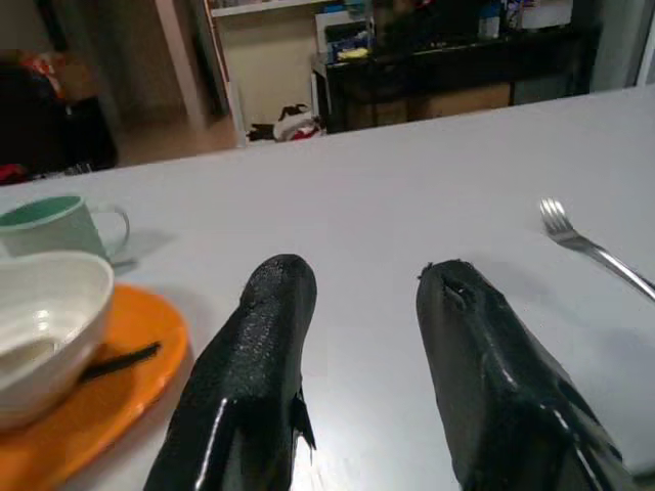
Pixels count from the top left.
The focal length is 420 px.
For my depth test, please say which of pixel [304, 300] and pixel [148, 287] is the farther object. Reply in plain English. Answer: Seen from the camera, of pixel [304, 300] and pixel [148, 287] the further one is pixel [148, 287].
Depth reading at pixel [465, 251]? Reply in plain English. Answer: From the viewpoint of this photo, pixel [465, 251] is 37.1 cm away.
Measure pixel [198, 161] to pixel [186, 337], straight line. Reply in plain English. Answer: The vector from pixel [198, 161] to pixel [186, 337] has a length of 54.2 cm.
